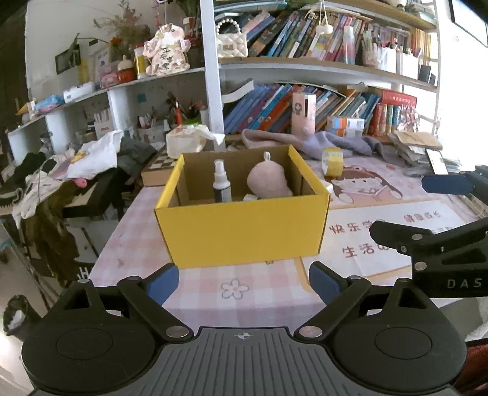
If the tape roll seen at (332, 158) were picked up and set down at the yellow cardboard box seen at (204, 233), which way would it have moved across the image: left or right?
left
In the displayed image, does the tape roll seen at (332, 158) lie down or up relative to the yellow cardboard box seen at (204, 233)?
up
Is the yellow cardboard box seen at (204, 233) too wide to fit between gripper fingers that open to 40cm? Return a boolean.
false
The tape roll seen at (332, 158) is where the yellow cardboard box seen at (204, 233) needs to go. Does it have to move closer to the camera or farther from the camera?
farther
